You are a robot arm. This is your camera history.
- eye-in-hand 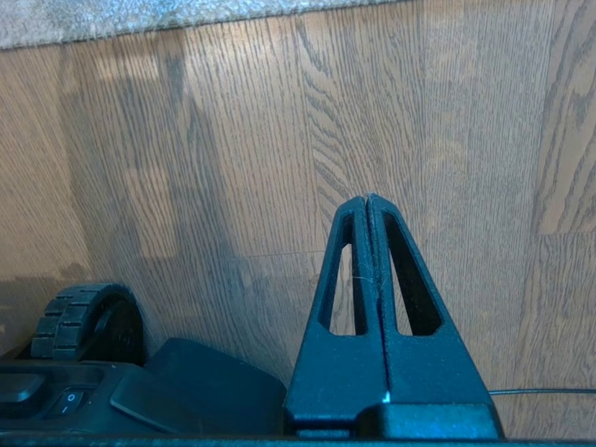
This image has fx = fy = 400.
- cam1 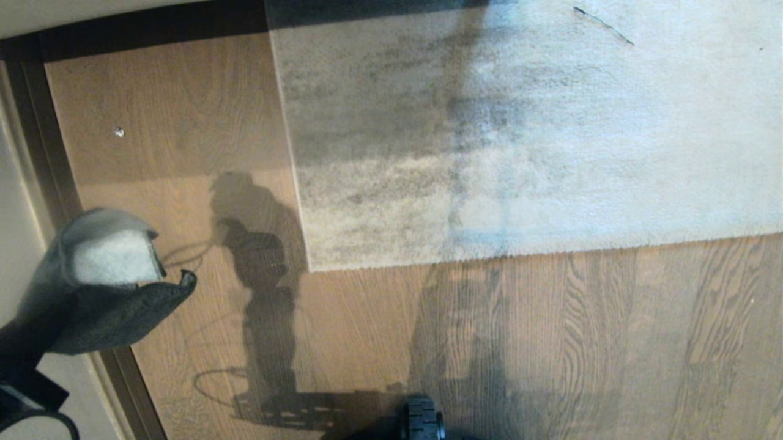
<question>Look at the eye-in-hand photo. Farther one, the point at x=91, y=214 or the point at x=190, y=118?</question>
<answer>The point at x=91, y=214</answer>
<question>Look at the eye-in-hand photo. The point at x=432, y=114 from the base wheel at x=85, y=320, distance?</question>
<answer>44.8 centimeters</answer>
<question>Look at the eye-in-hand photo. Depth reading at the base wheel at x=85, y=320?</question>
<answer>47.0 centimeters</answer>
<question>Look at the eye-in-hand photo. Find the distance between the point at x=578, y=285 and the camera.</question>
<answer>47.5 centimeters</answer>
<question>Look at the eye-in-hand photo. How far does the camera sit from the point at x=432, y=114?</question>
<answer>42.0 centimeters</answer>
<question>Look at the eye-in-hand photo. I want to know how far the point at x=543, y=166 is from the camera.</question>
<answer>42.3 centimeters</answer>
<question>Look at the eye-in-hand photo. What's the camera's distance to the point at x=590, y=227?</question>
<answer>44.4 centimeters</answer>
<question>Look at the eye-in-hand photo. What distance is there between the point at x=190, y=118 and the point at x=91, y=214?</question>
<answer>19.0 centimeters</answer>
